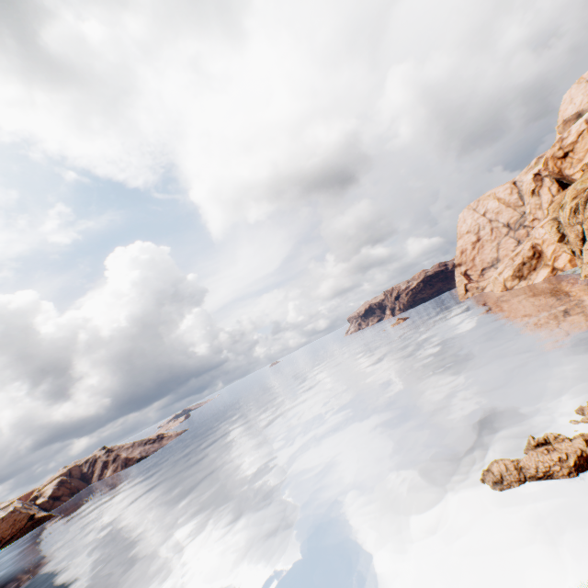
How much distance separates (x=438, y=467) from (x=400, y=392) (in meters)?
19.4

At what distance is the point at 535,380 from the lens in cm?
2569

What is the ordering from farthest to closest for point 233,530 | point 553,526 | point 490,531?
point 233,530, point 490,531, point 553,526

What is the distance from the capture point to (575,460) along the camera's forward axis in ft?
49.6

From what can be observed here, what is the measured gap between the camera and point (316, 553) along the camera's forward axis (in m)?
18.7

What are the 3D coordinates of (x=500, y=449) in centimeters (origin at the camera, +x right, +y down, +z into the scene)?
(1368, 1033, 1950)

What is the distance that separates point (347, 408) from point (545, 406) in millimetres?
26907

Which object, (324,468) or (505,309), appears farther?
(505,309)

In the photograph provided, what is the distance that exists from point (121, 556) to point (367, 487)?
31.3 meters

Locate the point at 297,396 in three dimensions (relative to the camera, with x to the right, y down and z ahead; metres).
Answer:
(0.83, 26.35, 75.62)

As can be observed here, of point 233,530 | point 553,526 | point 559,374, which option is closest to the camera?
point 553,526

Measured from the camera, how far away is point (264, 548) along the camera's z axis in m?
21.8

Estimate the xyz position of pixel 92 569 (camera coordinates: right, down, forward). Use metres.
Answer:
(-23.41, 31.94, 34.12)

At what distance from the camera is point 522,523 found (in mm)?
13992

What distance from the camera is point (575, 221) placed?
50750 millimetres

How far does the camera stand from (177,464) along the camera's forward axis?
67.9 metres

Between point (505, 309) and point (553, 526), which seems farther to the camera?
point (505, 309)

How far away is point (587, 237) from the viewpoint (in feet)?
159

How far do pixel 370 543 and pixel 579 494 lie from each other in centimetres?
1093

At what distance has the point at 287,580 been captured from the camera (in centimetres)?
1783

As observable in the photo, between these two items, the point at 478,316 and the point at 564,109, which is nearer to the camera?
the point at 478,316

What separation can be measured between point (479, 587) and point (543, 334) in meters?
32.0

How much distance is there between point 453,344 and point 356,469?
106 ft
